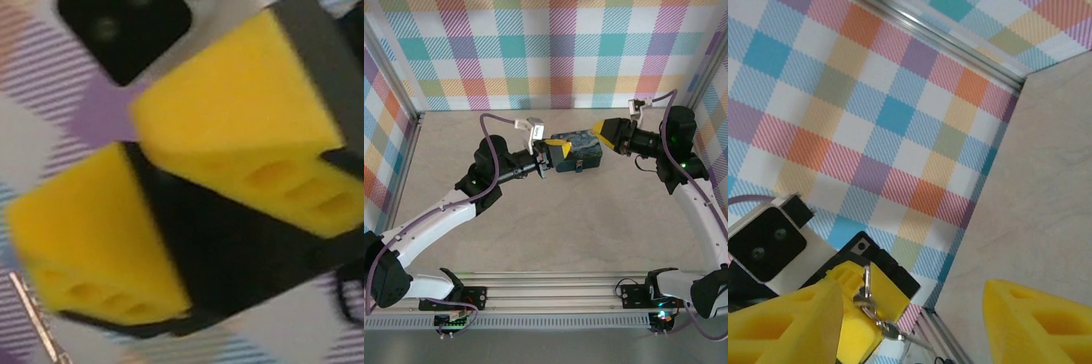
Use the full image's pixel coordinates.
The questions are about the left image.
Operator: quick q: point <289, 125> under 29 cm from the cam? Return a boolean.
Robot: true
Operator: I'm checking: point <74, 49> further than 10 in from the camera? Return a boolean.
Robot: true
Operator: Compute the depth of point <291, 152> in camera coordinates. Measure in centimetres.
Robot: Depth: 13.6 cm.
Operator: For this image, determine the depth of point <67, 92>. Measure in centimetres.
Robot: Estimated at 68.8 cm.
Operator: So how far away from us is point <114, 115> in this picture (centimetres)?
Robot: About 68.3 cm from the camera.
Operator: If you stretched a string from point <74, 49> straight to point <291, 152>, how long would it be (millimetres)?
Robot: Close to 575 mm.
